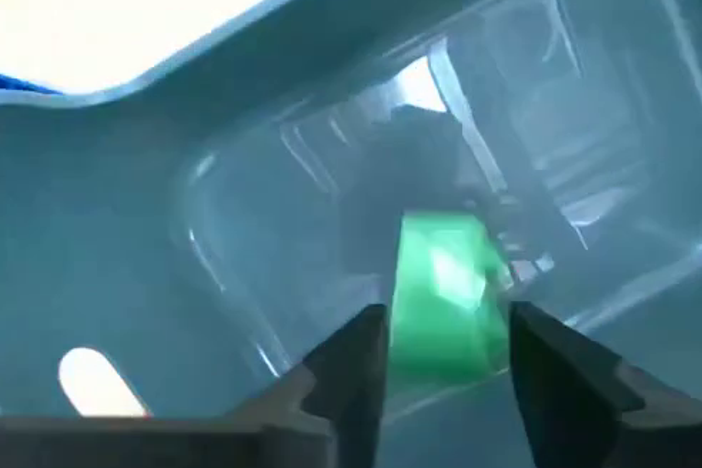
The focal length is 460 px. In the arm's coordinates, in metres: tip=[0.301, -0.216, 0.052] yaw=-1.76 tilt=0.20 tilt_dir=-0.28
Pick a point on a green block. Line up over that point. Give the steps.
Green block: at (440, 314)
Going straight down, the gripper lands at: (444, 324)
Error right in the image ≈ -0.001 m
Error up in the image ≈ 0.004 m
Image right, in the arm's axes = (cos(yaw), sin(yaw)) = (cos(-1.76), sin(-1.76)) = (-0.188, -0.982)
Image up, in the arm's axes = (-sin(yaw), cos(yaw)) = (0.982, -0.188)
Move = error right × image right + error up × image up = -0.001 × (-0.188, -0.982) + 0.004 × (0.982, -0.188) = (0.004, 0.000) m
Goal = tip + move = (0.301, -0.216) + (0.004, 0.000) = (0.305, -0.216) m
Distance to move = √(0.004² + 0.000²) = 0.004 m
Lined up before the move (within 0.02 m)? 0.004 < 0.02, so yes
